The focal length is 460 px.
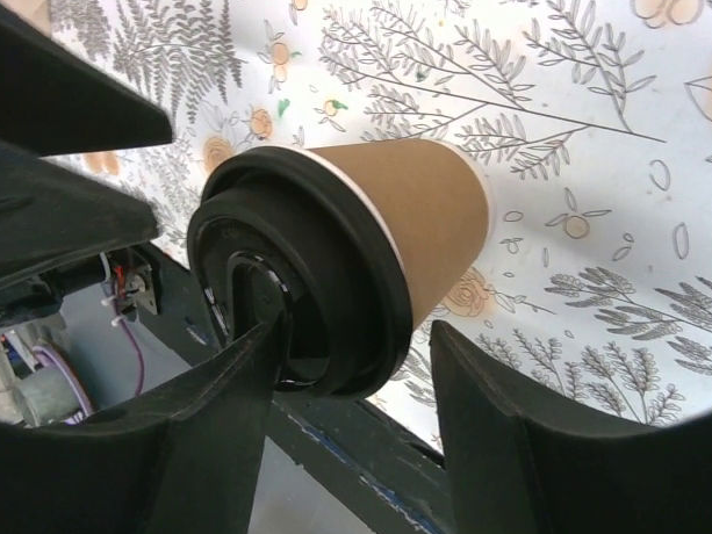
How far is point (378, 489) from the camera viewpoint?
33.9cm

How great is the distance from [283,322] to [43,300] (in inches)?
16.08

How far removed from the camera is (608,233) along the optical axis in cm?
17.2

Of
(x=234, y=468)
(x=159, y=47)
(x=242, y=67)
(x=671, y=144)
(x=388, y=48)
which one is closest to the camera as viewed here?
(x=234, y=468)

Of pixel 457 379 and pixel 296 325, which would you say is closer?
pixel 457 379

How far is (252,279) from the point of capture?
0.139 m

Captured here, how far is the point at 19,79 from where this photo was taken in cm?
16.3

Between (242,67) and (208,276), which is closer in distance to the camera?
(208,276)

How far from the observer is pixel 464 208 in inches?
6.76

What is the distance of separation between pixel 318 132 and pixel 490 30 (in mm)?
104

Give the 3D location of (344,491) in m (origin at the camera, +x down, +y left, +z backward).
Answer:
(0.185, 0.010, -0.372)

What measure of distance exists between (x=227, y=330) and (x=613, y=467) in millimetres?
136

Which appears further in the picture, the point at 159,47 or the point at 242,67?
the point at 159,47

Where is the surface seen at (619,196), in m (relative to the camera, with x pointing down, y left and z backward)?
(-0.026, -0.096, -0.165)

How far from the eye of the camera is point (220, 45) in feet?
0.889

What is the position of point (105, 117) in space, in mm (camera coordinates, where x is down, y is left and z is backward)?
(-59, 98, -179)

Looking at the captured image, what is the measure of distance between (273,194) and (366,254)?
3.1 centimetres

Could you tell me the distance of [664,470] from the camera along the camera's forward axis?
41mm

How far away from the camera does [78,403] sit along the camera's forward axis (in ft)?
2.523

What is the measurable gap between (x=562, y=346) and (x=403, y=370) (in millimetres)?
100

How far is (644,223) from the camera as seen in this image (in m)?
0.163

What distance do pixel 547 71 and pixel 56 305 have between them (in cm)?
47.8

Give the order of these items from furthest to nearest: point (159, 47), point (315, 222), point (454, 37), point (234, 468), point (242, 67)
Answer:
point (159, 47) > point (242, 67) > point (454, 37) > point (315, 222) > point (234, 468)
